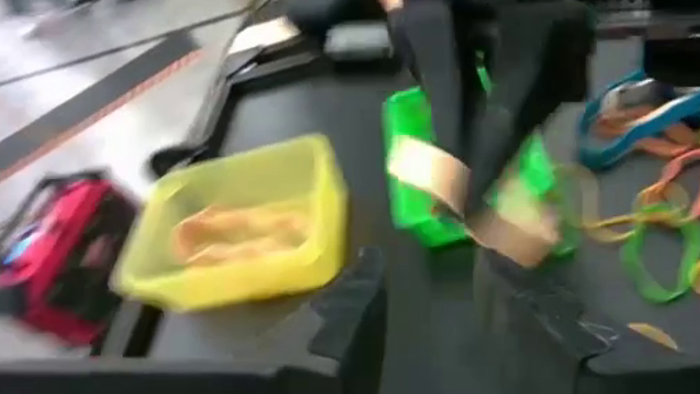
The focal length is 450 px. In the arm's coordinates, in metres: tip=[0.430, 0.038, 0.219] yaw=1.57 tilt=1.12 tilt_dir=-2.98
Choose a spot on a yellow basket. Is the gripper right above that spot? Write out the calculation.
Yellow basket: at (287, 171)
Going straight down, the gripper lands: below the image
Error right in the image: about -0.175 m
Error up in the image: about 0.248 m
Image right, in the arm's axes = (cos(yaw), sin(yaw)) = (cos(1.57), sin(1.57)) = (0.001, 1.000)
Image up, in the arm's axes = (-sin(yaw), cos(yaw)) = (-1.000, 0.001)
Move = error right * image right + error up * image up = -0.175 * (0.001, 1.000) + 0.248 * (-1.000, 0.001) = (-0.248, -0.175) m
Target = tip + move = (0.430, 0.038) + (-0.248, -0.175) = (0.182, -0.137) m
Length of the move = sqrt((-0.248)^2 + (-0.175)^2) = 0.304 m
Lined up (within 0.02 m)? 0.304 >= 0.02, so no
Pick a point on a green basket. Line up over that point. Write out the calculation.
Green basket: at (437, 230)
Going straight down, the gripper lands: below the image
Error right in the image: about -0.033 m
Error up in the image: about 0.150 m
Image right, in the arm's axes = (cos(yaw), sin(yaw)) = (cos(1.57), sin(1.57)) = (0.001, 1.000)
Image up, in the arm's axes = (-sin(yaw), cos(yaw)) = (-1.000, 0.001)
Move = error right * image right + error up * image up = -0.033 * (0.001, 1.000) + 0.150 * (-1.000, 0.001) = (-0.150, -0.033) m
Target = tip + move = (0.430, 0.038) + (-0.150, -0.033) = (0.280, 0.005) m
Length of the move = sqrt((-0.150)^2 + (-0.033)^2) = 0.154 m
Lined up already (within 0.02 m)? 0.154 >= 0.02, so no
